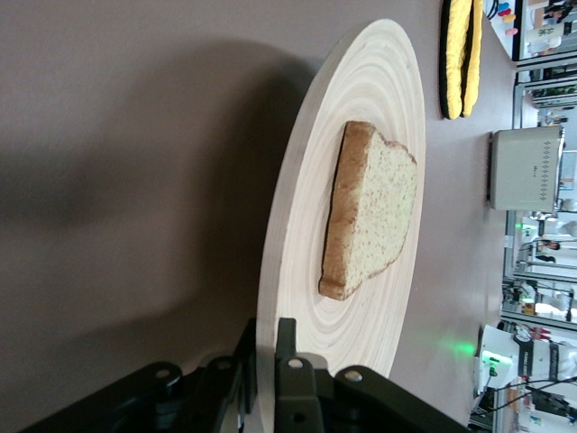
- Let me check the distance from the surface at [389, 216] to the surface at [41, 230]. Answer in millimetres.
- around 229 millimetres
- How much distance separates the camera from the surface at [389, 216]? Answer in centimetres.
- around 28.0 centimetres
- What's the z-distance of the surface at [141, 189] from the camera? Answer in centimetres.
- around 15.9 centimetres
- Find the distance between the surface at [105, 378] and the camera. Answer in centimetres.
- around 15.1 centimetres
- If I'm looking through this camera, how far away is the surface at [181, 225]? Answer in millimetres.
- around 178 millimetres
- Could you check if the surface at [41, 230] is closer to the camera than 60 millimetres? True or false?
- false
